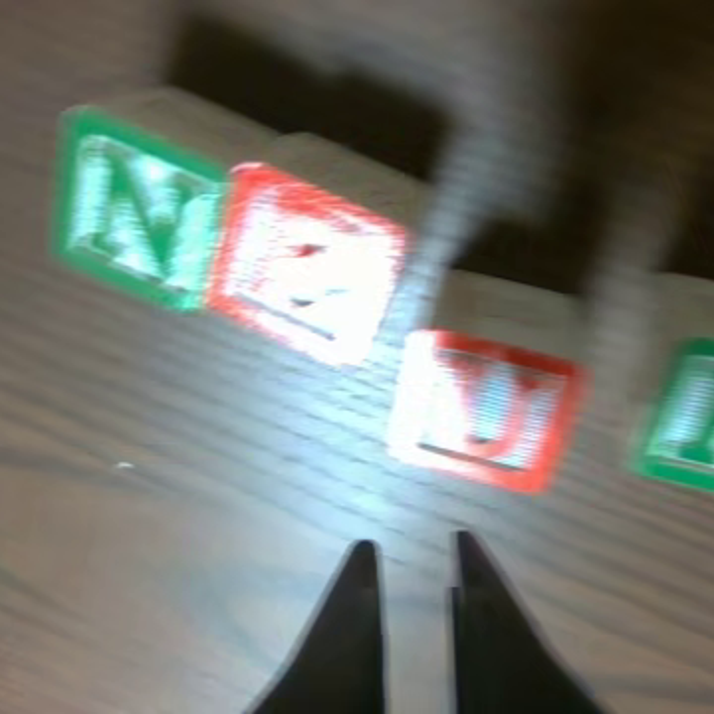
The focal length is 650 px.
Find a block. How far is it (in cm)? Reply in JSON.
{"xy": [155, 145], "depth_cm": 10.8}
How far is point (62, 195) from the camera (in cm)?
14.7
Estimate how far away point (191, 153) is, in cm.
10.7
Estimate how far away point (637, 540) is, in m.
0.16
